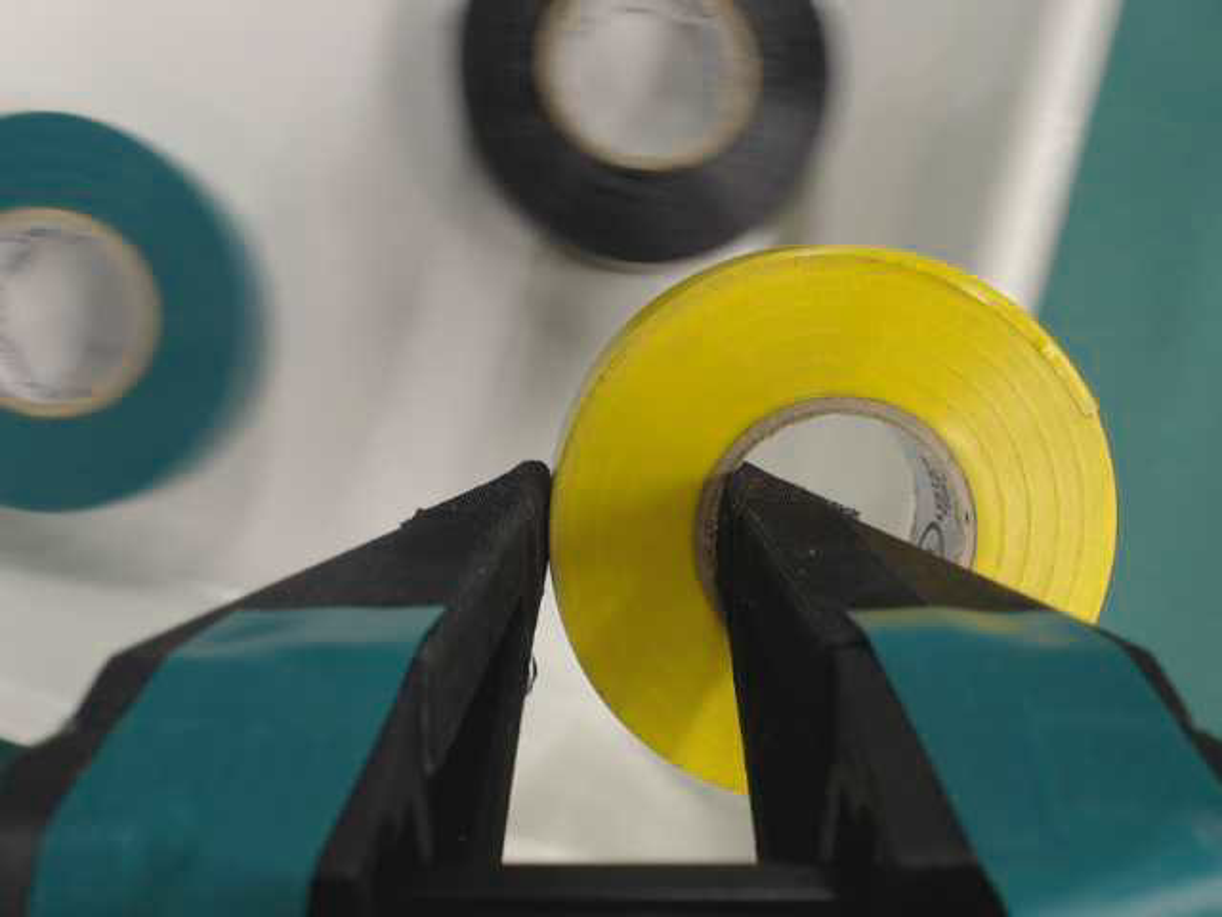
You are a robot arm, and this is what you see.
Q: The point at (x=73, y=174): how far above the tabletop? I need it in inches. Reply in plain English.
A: Measured up from the tabletop, the point at (x=73, y=174) is at 0.7 in.
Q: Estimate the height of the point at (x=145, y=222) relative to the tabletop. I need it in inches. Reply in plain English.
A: The point at (x=145, y=222) is 0.6 in above the tabletop.
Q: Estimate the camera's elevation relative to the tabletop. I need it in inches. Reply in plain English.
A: The lens's height over the tabletop is 9.3 in.
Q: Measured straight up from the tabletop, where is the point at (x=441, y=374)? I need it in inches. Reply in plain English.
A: Measured up from the tabletop, the point at (x=441, y=374) is at 0.0 in.
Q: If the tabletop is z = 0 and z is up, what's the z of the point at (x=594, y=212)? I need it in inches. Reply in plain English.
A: The point at (x=594, y=212) is 0.7 in above the tabletop.
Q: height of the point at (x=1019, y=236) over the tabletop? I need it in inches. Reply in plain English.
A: The point at (x=1019, y=236) is 1.7 in above the tabletop.
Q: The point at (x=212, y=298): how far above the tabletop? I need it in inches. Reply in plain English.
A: Relative to the tabletop, the height of the point at (x=212, y=298) is 0.6 in.
